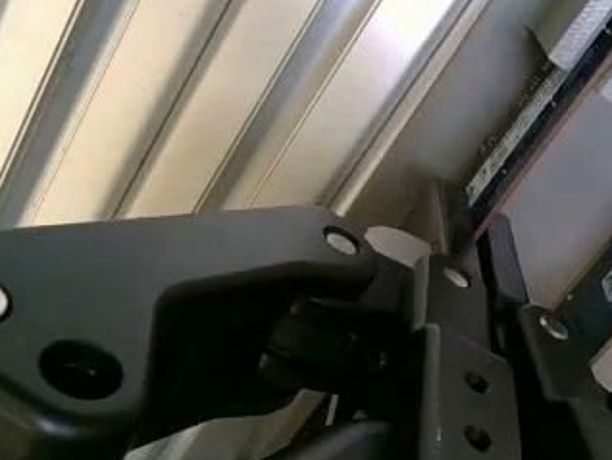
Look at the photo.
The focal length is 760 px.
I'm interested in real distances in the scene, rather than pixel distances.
Quick check: how far is point (289, 29) from point (256, 14)? No need to be exact.
7mm
Check: point (256, 14) nearer than 340mm to camera?
[1] Yes [2] No
1
What's the as-the-crow-flies distance from point (97, 330) to point (501, 110)?
[1] 104mm [2] 70mm
1
depth from camera for point (501, 110)
[1] 153mm [2] 78mm
1
Need to know if point (97, 330) is further from the camera than point (305, 77).
[1] Yes [2] No
2
For the log: distance between point (360, 12) and point (122, 208)?
[1] 113mm [2] 71mm
2
At what distance from the camera does point (289, 29) appear?
[1] 157mm [2] 326mm [3] 674mm
1
